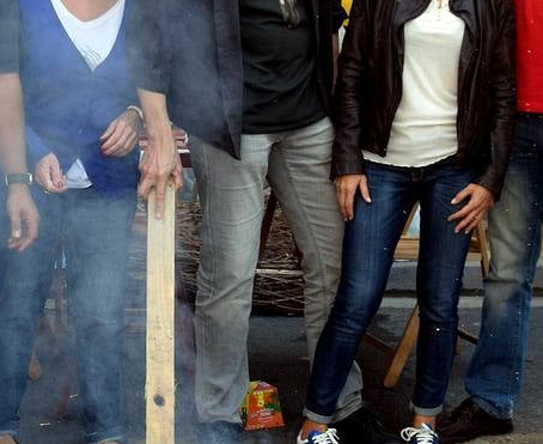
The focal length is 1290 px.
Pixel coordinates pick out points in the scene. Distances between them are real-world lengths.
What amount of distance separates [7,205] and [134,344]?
6.40ft

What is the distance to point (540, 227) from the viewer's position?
15.0 feet

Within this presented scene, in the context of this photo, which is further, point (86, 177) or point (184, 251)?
point (184, 251)

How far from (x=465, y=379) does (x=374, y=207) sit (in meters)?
1.05

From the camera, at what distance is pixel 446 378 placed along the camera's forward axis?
4.49 metres

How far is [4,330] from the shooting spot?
169 inches

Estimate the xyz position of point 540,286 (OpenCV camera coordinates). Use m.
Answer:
(1.47, 0.36, 7.18)

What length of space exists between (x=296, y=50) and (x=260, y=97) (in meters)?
0.19

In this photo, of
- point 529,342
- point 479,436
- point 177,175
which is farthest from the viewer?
point 529,342

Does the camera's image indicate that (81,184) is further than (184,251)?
No

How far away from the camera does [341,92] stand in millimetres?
4268

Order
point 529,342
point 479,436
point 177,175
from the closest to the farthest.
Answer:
point 177,175
point 479,436
point 529,342

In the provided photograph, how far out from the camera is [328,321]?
4.40 metres

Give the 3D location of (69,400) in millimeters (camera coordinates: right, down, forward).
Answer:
(-797, 705, 5054)

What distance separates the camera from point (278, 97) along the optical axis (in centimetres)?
415

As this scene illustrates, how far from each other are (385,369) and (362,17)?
78.4 inches

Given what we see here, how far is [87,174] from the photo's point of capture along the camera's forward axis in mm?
4204

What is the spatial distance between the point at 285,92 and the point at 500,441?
1.56 meters

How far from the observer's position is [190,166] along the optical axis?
4472 millimetres

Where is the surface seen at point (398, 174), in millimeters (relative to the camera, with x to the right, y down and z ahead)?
(415, -156, 4275)

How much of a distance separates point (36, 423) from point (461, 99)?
1.99 metres

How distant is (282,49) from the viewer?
4.14m
